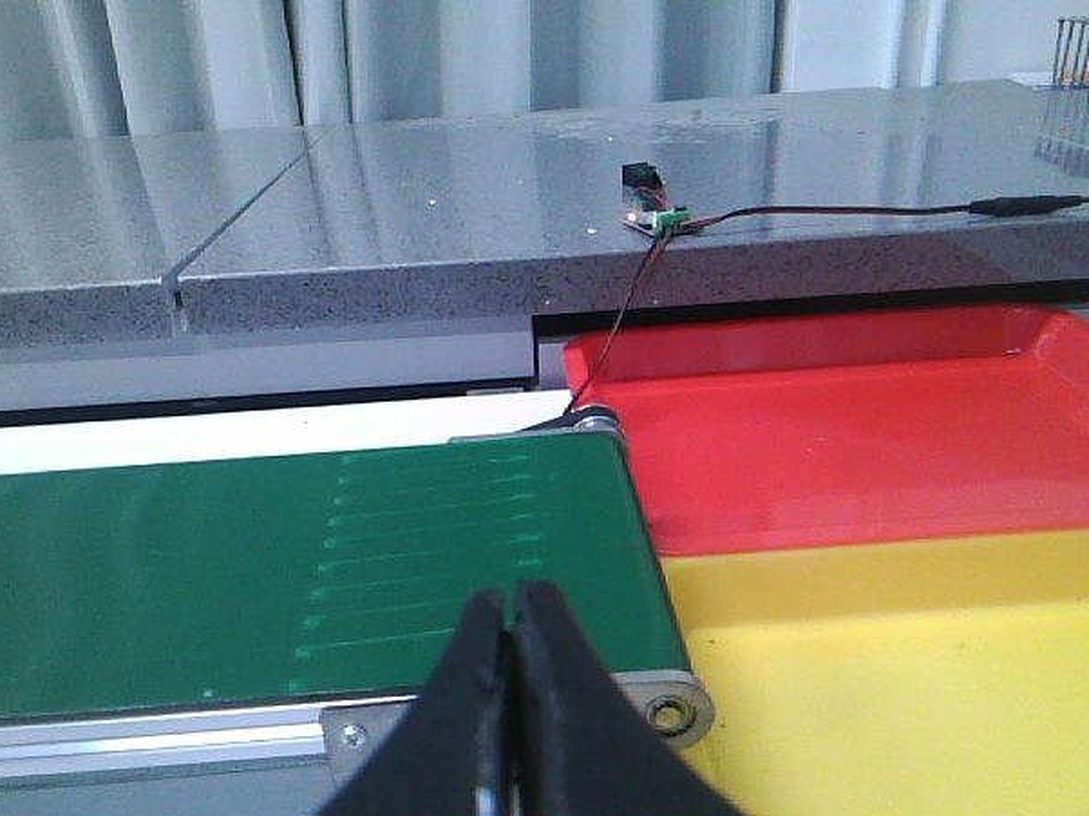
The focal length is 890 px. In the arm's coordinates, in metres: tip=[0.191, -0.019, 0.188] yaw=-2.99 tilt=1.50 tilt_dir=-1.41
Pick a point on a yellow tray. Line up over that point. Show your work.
Yellow tray: at (898, 686)
Where the gripper would land: below the picture
Offset right in the picture ≈ 0.135 m
Offset up in the picture ≈ 0.177 m
Picture right, in the arm's axes = (cos(yaw), sin(yaw)) = (cos(-2.99), sin(-2.99)) = (-0.989, -0.151)
Picture up, in the arm's axes = (-sin(yaw), cos(yaw)) = (0.151, -0.989)
Move = offset right × picture right + offset up × picture up = 0.135 × (-0.989, -0.151) + 0.177 × (0.151, -0.989) = (-0.107, -0.195) m
New position = tip + move = (0.191, -0.019) + (-0.107, -0.195) = (0.084, -0.214) m
Distance to move = √((-0.107)² + (-0.195)²) = 0.222 m
Already lined up (within 0.02 m)? 0.222 ≥ 0.02, so no
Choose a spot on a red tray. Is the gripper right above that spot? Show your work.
Red tray: at (785, 433)
Where the gripper would land: below the picture
Offset right in the picture ≈ 0.149 m
Offset up in the picture ≈ 0.381 m
Picture right, in the arm's axes = (cos(yaw), sin(yaw)) = (cos(-2.99), sin(-2.99)) = (-0.989, -0.151)
Picture up, in the arm's axes = (-sin(yaw), cos(yaw)) = (0.151, -0.989)
Move = offset right × picture right + offset up × picture up = 0.149 × (-0.989, -0.151) + 0.381 × (0.151, -0.989) = (-0.090, -0.399) m
New position = tip + move = (0.191, -0.019) + (-0.090, -0.399) = (0.101, -0.418) m
Distance to move = √((-0.090)² + (-0.399)²) = 0.409 m
Lined up (within 0.02 m)? 0.409 ≥ 0.02, so no
